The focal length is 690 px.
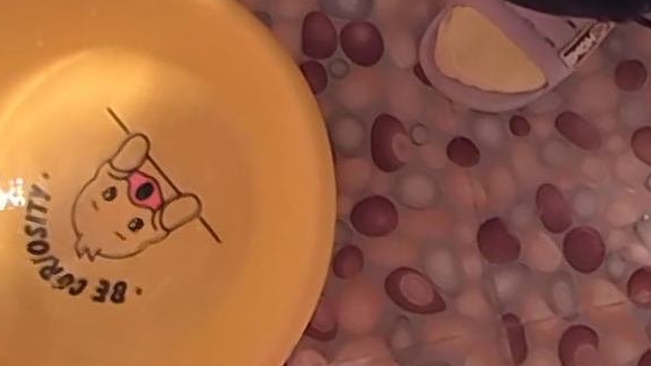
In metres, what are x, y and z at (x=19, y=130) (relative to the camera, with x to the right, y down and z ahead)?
(-0.231, -0.041, 0.518)

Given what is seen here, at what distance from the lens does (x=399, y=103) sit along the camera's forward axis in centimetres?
54.3

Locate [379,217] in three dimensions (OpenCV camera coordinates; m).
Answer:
(0.041, 0.025, 0.530)

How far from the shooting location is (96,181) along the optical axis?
518 mm

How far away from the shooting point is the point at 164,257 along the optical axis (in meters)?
0.512

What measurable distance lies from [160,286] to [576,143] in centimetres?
33.7

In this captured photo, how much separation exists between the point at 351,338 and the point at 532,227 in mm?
162

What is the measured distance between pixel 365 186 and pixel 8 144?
0.271m

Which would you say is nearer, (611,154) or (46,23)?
(46,23)

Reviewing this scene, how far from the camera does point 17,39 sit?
18.64 inches

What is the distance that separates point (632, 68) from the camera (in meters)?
0.553

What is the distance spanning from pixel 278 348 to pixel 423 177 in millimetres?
189

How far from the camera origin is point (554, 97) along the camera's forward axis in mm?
550

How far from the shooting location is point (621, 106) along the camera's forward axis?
55.2 centimetres

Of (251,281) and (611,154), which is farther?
(611,154)

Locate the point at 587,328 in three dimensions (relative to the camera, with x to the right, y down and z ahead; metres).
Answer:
(0.196, 0.108, 0.528)

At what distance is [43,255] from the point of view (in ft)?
1.668

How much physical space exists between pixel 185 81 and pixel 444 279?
0.809 feet

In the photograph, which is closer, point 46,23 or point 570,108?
point 46,23

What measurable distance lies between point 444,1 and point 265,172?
202mm

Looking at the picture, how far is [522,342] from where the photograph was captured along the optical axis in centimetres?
52.4
